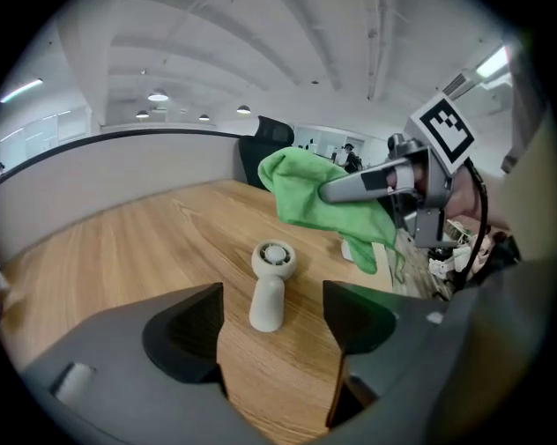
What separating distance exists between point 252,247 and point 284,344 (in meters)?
0.19

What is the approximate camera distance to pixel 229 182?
0.67 meters

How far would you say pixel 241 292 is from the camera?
186mm

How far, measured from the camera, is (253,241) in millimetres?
297

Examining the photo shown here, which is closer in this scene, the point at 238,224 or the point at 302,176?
the point at 302,176

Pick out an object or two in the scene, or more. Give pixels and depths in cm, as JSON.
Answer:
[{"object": "green cloth", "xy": [306, 205], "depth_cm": 15.0}, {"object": "small beige hand-held fan", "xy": [269, 284], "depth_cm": 17.0}]

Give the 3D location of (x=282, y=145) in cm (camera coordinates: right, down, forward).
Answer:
(3.2, -58.8, 93.4)

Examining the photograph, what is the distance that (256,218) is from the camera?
393 millimetres

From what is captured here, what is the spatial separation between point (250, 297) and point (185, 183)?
0.61 metres

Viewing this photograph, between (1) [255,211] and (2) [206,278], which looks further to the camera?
(1) [255,211]

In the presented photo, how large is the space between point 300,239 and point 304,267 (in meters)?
0.09

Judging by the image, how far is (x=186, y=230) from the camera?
284 millimetres

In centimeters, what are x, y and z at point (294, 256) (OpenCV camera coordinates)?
(2.7, 5.7, 21.5)

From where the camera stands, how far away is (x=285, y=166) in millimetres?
139

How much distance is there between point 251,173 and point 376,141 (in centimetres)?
551.7

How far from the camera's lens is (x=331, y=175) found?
0.15m

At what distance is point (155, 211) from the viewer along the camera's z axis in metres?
0.33

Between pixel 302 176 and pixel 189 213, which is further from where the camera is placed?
pixel 189 213
